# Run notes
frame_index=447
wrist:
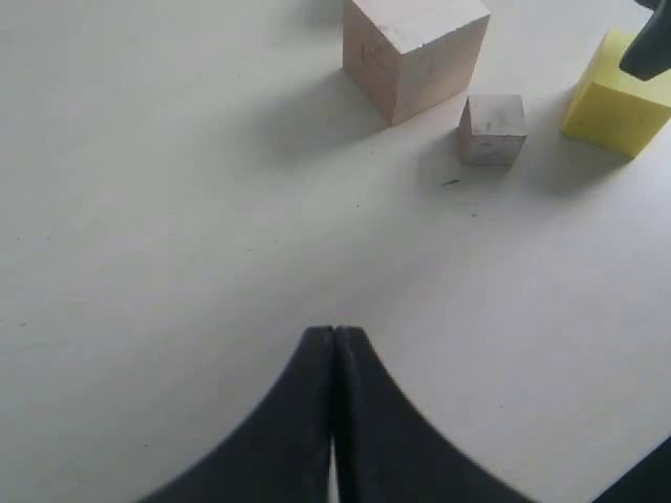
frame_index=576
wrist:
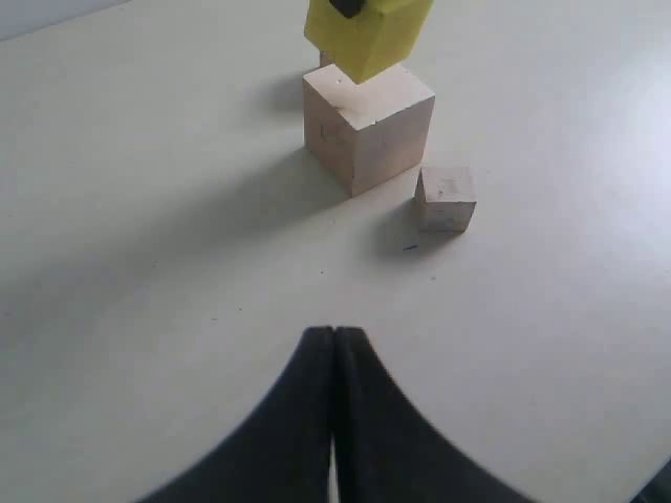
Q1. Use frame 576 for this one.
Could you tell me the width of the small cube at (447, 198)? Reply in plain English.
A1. Somewhere near 0.050 metres.

